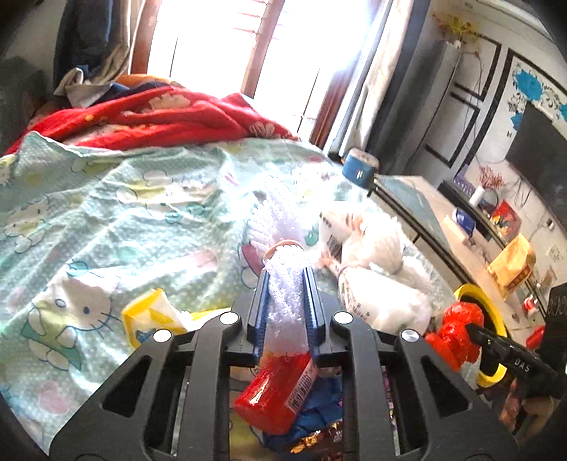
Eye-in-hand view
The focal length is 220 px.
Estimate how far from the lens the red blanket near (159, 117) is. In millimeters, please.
331 millimetres.
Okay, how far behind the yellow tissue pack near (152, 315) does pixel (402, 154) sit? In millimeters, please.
1865 millimetres.
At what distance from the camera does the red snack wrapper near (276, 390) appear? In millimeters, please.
96 millimetres.
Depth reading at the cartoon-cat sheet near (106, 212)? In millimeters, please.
188 millimetres.
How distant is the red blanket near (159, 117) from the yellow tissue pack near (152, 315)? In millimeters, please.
376 millimetres.
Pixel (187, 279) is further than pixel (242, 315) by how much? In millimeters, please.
86 millimetres.
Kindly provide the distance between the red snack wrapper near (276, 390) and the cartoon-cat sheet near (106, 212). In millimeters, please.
243 millimetres.
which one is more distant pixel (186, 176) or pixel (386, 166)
Pixel (386, 166).
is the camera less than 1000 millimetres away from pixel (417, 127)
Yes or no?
No.
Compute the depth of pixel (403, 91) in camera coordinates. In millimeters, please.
1633 millimetres.
